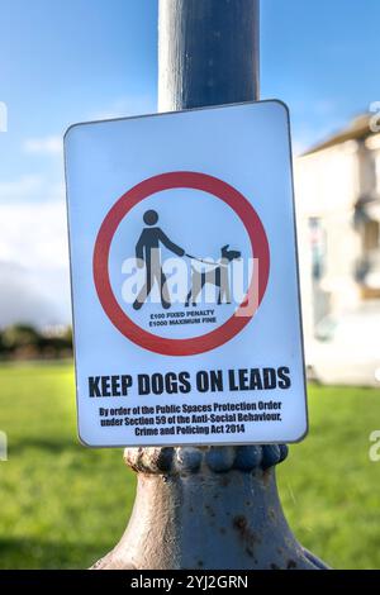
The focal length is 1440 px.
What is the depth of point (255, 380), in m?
1.218
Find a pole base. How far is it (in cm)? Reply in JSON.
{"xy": [207, 512], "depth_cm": 134.4}
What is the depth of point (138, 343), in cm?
124.0
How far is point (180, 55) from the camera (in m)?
1.356
